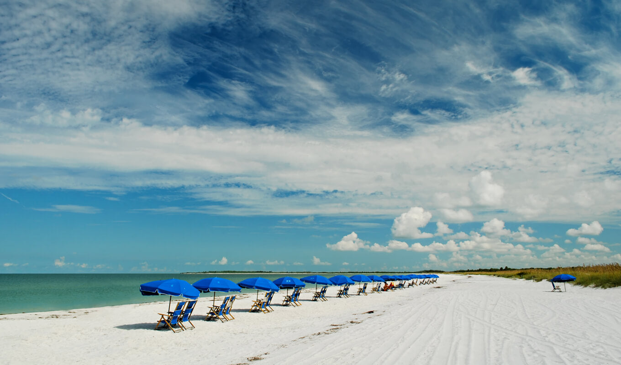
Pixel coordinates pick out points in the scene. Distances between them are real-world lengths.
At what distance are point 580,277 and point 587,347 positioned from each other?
2174 centimetres

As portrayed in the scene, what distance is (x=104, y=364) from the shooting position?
293 inches

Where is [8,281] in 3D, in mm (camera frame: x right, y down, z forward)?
(-65658, 21522, 76438)

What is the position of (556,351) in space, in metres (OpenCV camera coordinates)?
(4.00, 2.75, 5.71)

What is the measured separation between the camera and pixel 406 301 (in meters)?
19.0

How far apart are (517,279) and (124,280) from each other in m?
73.6

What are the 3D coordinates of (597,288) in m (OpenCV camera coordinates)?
(15.84, 5.87, 19.41)

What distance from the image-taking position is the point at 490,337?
705cm

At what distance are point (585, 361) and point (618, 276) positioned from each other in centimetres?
1786

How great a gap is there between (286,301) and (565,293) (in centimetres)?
1467

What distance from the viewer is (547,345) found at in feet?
20.4

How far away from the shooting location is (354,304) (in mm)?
18938

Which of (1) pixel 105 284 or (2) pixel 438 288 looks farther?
(1) pixel 105 284

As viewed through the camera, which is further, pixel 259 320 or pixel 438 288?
pixel 438 288

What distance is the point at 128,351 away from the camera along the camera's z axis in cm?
846

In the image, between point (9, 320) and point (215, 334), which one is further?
point (9, 320)

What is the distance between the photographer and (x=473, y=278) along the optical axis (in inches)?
2090

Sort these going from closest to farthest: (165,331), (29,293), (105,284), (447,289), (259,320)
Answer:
1. (165,331)
2. (259,320)
3. (447,289)
4. (29,293)
5. (105,284)

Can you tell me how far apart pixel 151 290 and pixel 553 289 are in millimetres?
22613

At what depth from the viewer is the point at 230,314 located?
1372 centimetres

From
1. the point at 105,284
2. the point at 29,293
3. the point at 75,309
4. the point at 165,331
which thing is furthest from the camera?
the point at 105,284

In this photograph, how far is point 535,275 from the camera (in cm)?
3631

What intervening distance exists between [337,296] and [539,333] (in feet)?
59.4
